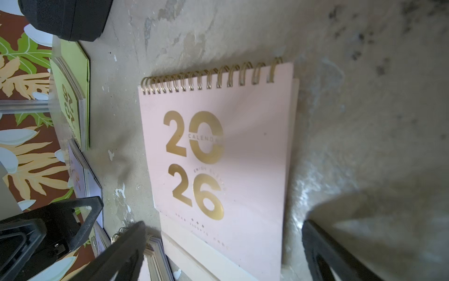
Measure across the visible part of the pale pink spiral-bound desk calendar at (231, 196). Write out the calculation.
Physical size ≈ 13.9 cm
Edges: (216, 75), (241, 266)
Apparent size = √((241 − 216)² + (266 − 75)²) = 193 px
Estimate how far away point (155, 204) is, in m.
0.20
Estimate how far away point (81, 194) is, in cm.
45.8
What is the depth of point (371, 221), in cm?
7.9
